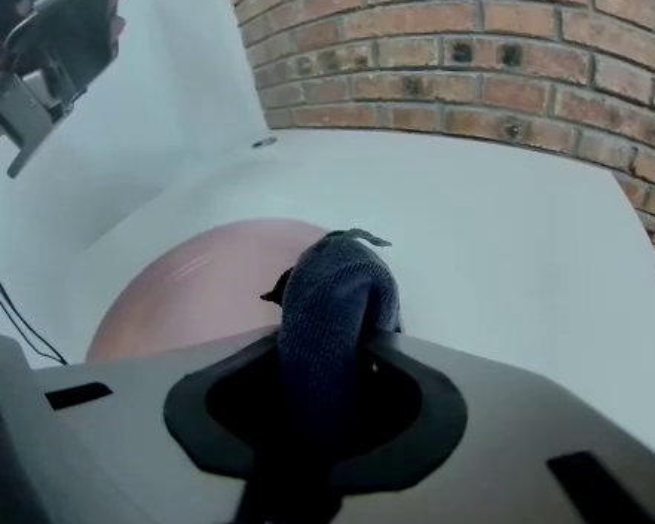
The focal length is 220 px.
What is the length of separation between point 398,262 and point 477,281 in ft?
0.23

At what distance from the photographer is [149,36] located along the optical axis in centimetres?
23.8

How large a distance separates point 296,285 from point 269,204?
0.23 metres

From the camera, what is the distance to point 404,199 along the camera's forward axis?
0.840 ft

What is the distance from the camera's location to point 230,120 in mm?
481

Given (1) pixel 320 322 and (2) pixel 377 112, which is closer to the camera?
(1) pixel 320 322

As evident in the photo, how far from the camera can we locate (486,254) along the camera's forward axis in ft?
0.62

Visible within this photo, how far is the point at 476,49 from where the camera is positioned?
218 millimetres

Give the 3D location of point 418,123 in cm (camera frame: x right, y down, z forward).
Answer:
(17.9, -25.6, 36.3)

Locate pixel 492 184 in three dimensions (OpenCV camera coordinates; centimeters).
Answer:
(21.6, -9.0, 24.6)

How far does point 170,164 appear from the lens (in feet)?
1.37

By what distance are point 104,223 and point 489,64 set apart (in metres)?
0.79

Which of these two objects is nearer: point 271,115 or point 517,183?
point 517,183

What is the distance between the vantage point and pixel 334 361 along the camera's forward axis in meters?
0.09

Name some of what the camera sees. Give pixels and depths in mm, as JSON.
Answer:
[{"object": "dark blue cloth", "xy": [336, 293], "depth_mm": 88}]

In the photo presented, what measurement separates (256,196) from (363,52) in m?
0.34

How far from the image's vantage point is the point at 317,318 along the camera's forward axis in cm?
8.6
